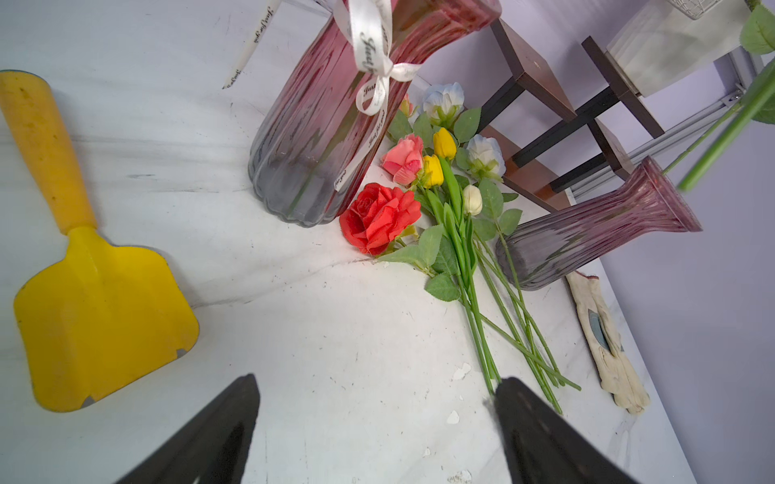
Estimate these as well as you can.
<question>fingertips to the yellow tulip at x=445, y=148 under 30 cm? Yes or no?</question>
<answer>no</answer>
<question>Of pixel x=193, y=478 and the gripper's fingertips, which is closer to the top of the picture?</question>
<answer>the gripper's fingertips</answer>
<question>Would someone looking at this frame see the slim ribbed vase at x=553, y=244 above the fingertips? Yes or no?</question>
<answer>yes</answer>
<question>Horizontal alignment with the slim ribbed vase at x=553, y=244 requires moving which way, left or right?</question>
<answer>right</answer>
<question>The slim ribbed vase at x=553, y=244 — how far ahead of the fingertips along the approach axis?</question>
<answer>0.283 m</answer>
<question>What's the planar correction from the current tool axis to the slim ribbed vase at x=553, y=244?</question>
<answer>0.248 m to the right, 0.096 m down</answer>
